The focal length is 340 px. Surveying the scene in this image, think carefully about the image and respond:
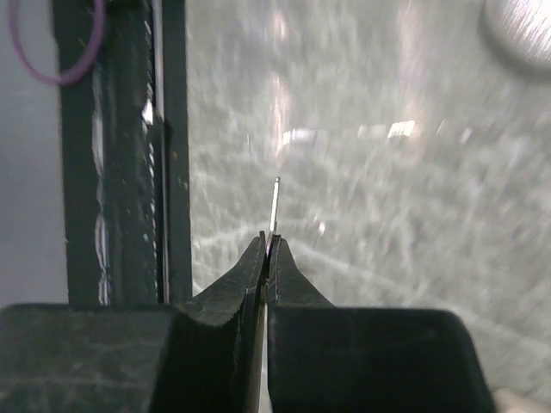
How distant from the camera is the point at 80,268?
373 millimetres

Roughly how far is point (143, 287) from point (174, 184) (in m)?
0.11

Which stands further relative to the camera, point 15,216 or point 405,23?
point 15,216

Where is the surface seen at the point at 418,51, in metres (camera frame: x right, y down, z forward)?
(0.116, -0.130, 0.285)

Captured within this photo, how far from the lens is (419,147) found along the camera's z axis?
0.29 m

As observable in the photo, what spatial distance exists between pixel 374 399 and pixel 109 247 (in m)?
0.39

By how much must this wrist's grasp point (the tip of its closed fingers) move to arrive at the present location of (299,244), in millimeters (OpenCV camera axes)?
(21, 19, 165)

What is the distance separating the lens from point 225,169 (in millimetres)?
332

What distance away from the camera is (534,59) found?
0.25m

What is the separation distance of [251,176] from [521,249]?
0.24 meters

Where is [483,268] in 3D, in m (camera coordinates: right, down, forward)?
(0.165, 0.052, 0.275)

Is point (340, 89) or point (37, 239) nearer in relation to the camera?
point (340, 89)

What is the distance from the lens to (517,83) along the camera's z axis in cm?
26.7

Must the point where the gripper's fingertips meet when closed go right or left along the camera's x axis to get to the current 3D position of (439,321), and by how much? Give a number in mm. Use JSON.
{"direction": "right", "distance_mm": 21}

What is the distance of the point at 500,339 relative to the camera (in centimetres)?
27.3

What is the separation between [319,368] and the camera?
0.099 ft

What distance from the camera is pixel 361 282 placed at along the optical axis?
0.986 ft

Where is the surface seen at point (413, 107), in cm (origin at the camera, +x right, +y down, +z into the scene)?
(11.2, -8.3, 28.7)

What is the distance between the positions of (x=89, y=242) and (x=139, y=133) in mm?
132

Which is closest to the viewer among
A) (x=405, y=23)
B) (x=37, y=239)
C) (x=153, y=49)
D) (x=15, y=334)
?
(x=15, y=334)

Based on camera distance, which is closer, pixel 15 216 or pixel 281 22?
pixel 281 22

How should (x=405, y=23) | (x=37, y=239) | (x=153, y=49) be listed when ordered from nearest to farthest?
(x=405, y=23) < (x=153, y=49) < (x=37, y=239)

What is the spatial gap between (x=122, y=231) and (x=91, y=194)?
0.182 ft

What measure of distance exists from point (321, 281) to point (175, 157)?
195 mm

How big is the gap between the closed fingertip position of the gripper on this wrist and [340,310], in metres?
0.12

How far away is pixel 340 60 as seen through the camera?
0.30 meters

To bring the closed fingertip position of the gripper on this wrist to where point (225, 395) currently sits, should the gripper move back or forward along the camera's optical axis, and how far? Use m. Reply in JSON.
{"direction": "back", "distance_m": 0.090}
